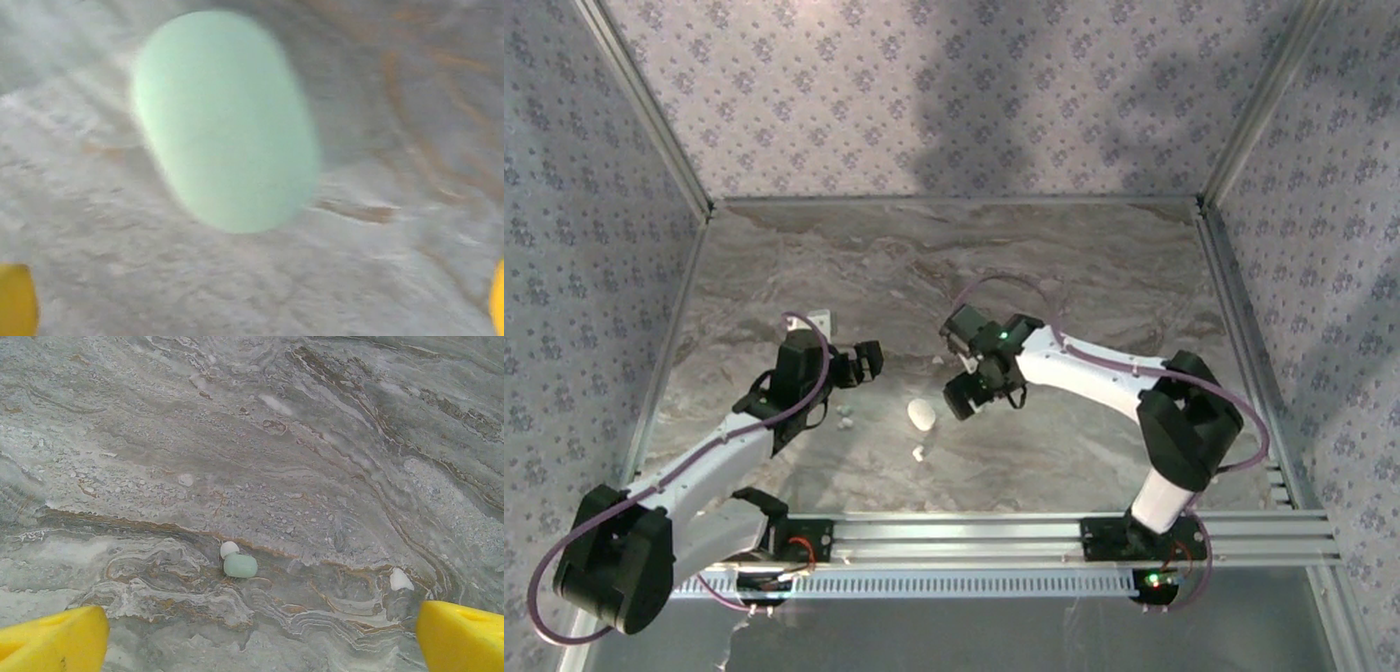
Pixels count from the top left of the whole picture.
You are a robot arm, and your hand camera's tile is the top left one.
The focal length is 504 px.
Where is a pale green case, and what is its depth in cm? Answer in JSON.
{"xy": [225, 120], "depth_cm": 14.9}
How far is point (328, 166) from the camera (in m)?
0.15
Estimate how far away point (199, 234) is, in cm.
15.7
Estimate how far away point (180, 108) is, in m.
0.15
